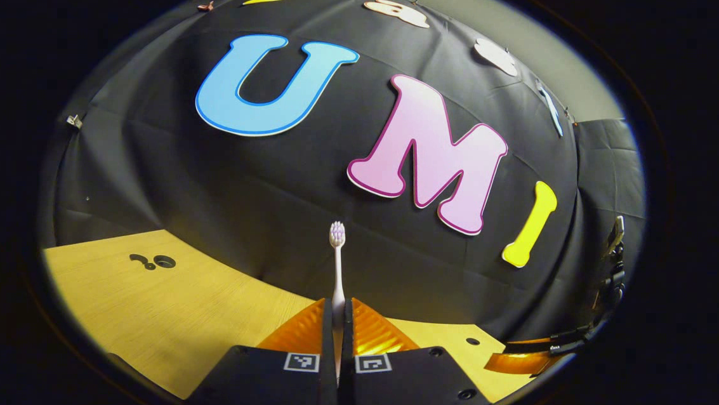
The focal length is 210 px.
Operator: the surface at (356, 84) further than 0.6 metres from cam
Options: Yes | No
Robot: No
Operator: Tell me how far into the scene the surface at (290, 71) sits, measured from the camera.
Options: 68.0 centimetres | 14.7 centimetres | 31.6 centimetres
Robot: 31.6 centimetres
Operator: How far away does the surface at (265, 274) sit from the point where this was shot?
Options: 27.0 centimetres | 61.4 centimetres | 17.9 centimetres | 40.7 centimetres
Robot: 40.7 centimetres
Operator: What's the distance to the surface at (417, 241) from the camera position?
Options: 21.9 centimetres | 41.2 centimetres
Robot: 41.2 centimetres
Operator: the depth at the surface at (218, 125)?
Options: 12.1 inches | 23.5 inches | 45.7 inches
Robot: 12.1 inches
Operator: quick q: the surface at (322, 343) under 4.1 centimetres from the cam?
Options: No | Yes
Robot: No
